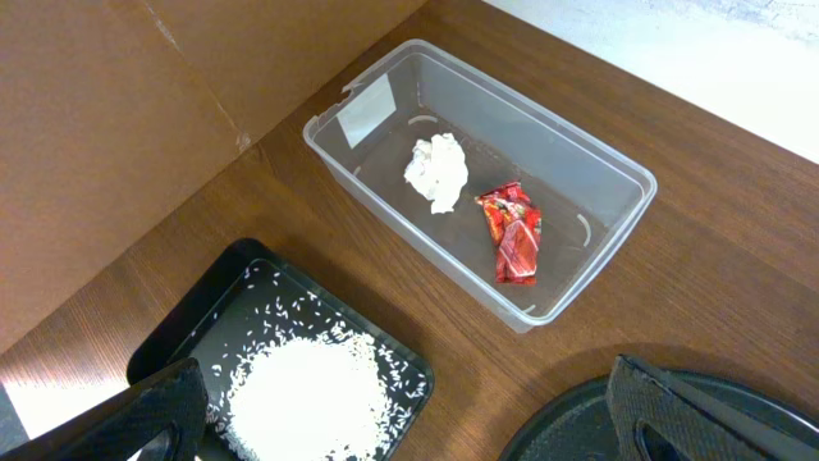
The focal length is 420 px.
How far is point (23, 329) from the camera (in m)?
0.475
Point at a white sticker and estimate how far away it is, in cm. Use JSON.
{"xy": [371, 108], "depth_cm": 50.7}
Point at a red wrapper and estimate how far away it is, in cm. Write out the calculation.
Location: (509, 211)
Edges: (503, 186), (527, 285)
Size in pixels = √((527 − 503)² + (285 − 186)²) = 102 px
Real size ≈ 11.2 cm
Depth = focal length × real size ÷ size in pixels = 420 × 11.2 ÷ 102 = 46.1 cm
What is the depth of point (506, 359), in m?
0.411
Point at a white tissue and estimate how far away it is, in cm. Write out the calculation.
Location: (437, 173)
Edges: (417, 190), (463, 153)
Size in pixels = √((463 − 417)² + (190 − 153)²) = 59 px
Real size ≈ 6.9 cm
Depth = focal length × real size ÷ size in pixels = 420 × 6.9 ÷ 59 = 49.1 cm
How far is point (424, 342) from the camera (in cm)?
42.7
